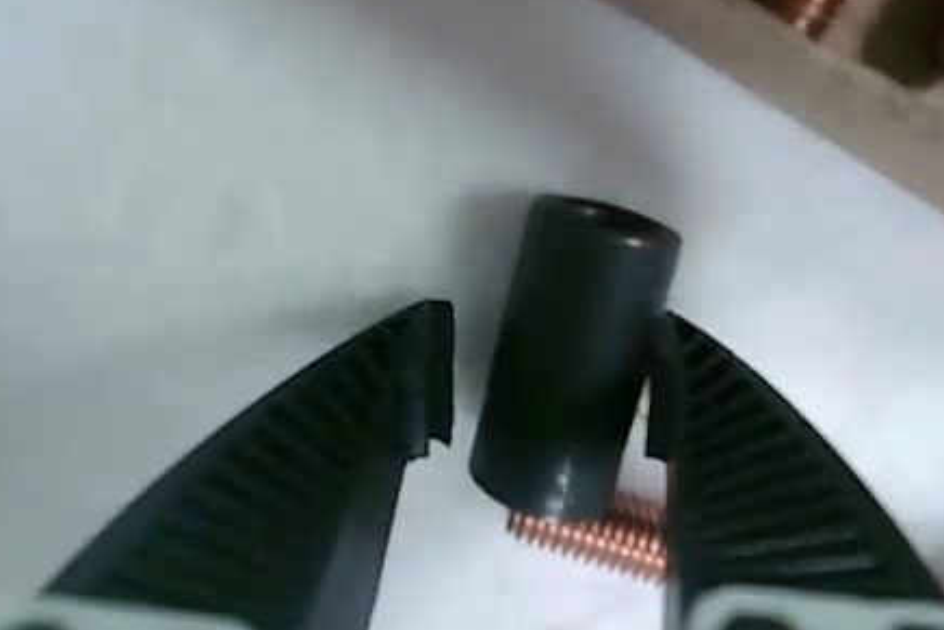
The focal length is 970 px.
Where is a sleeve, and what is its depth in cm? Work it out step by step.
Position in the image: (579, 330)
Edges: (497, 342), (646, 378)
Apparent size = √((646 − 497)² + (378 − 342)²) = 153 px
Real size ≈ 1.8 cm
Distance from the camera = focal length × real size ÷ apparent size = 970 × 1.8 ÷ 153 = 11.4 cm
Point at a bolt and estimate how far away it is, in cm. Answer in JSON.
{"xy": [585, 542], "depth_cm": 12.0}
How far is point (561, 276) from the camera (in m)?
0.107
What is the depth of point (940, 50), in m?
0.110
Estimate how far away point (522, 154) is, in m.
0.115
